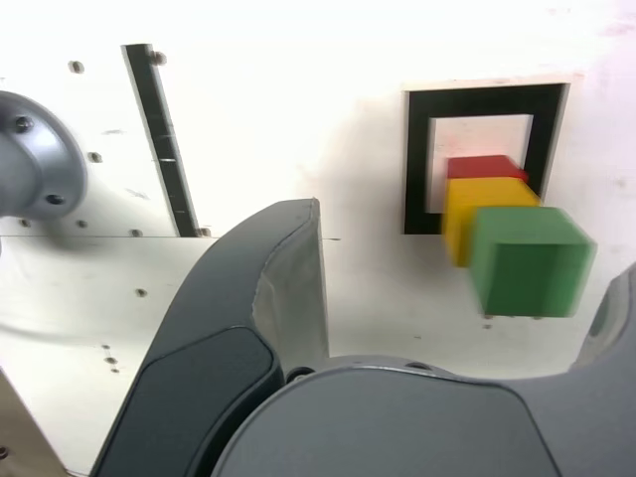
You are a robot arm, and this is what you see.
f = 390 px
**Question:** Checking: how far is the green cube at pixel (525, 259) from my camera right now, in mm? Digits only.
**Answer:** 172

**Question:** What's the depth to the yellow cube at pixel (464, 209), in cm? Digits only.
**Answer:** 20.4

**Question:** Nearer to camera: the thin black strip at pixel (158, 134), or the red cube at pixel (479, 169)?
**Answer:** red cube

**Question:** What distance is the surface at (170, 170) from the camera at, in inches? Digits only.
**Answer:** 12.0

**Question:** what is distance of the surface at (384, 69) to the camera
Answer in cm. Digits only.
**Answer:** 24.9

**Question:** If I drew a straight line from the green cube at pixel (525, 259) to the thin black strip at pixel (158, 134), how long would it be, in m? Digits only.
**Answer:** 0.259

